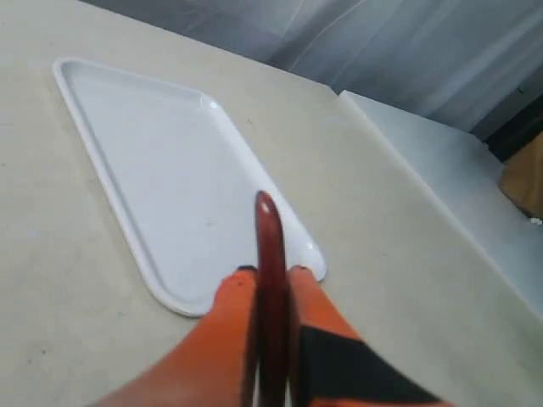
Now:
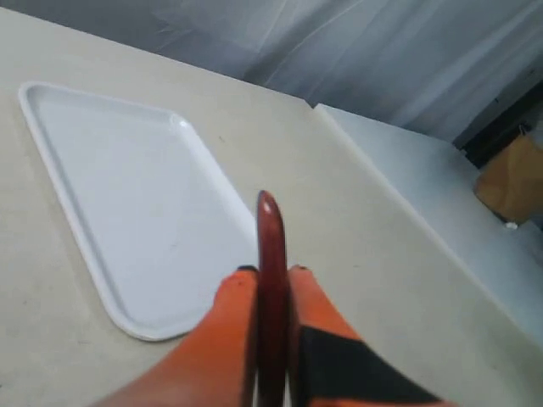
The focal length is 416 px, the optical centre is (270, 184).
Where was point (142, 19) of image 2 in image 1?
[169, 1]
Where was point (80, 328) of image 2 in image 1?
[121, 301]
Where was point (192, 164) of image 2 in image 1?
[222, 145]
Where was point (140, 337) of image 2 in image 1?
[179, 311]
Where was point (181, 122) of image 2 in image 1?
[211, 103]
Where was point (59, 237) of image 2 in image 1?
[98, 211]
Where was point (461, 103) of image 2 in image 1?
[485, 94]
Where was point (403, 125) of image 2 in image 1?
[427, 115]
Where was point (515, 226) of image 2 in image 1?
[539, 222]
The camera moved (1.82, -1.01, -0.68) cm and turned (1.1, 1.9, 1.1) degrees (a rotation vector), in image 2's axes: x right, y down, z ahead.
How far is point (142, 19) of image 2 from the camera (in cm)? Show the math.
Match in image 1: (169, 1)
Lens distortion: small
Without the rotation = (169, 1) rotated by (-1.1, -1.9, -1.1) degrees = (152, 11)
Parallax in x = 152 - 142 = 10 px
Pixels from centre = 152 - 270 = -118 px
Depth = (focal length · move right - pixels from centre · move ahead) / parallax = (416 · 1.82 - (-118) · (-0.68)) / 10 = (757.12 - 80.24) / 10 = 676.88 / 10 = 67.7 cm
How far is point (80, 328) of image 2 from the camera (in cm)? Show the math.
Match in image 1: (121, 301)
Lens distortion: small
Without the rotation = (121, 301) rotated by (-1.1, -1.9, -1.1) degrees = (107, 314)
Parallax in x = 107 - 80 = 27 px
Pixels from centre = 107 - 270 = -163 px
Depth = (focal length · move right - pixels from centre · move ahead) / parallax = (416 · 1.82 - (-163) · (-0.68)) / 27 = (757.12 - 110.84) / 27 = 646.28 / 27 = 23.9 cm
